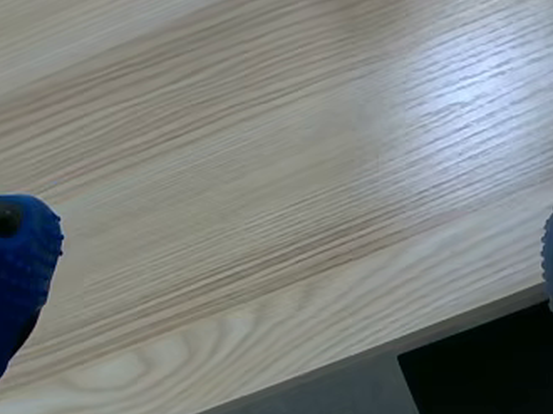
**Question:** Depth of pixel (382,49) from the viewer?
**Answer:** 320 mm

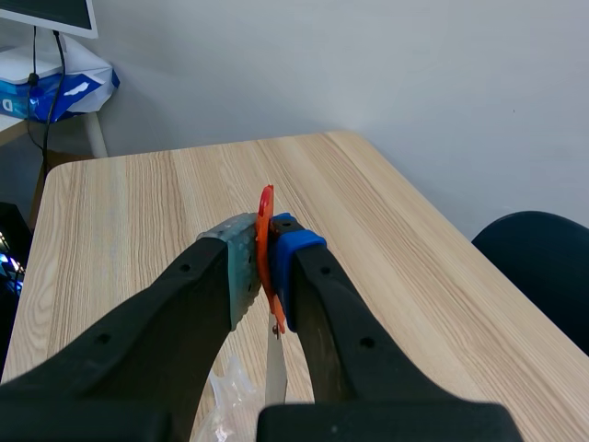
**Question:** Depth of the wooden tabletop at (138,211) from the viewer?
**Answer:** 546 mm

